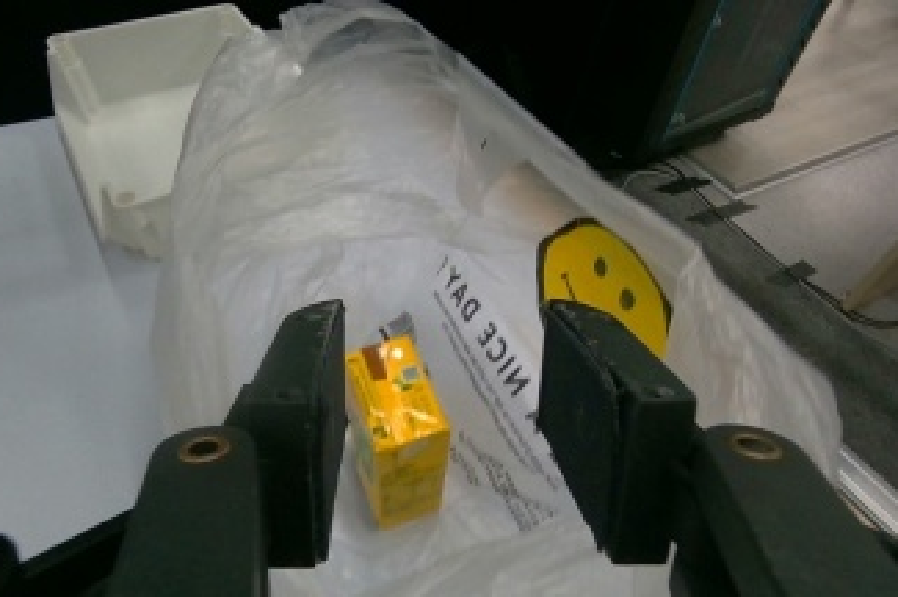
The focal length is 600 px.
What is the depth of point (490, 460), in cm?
39.8
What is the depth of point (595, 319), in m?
0.095
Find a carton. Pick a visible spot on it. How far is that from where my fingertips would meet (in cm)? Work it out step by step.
Where the fingertips would meet: at (458, 366), depth ≈ 11.2 cm
Carton: at (396, 438), depth ≈ 29.6 cm
Forward = object depth - fingertip depth = 29.6 - 11.2 = 18.4 cm
Right of the fingertips ≈ -1.6 cm
Down from the fingertips ≈ 4.6 cm
Distance = sqrt(forward^2 + right^2 + down^2) = sqrt(18.4^2 + (-1.6)^2 + 4.6^2) = 19.0 cm
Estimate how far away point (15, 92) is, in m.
0.736
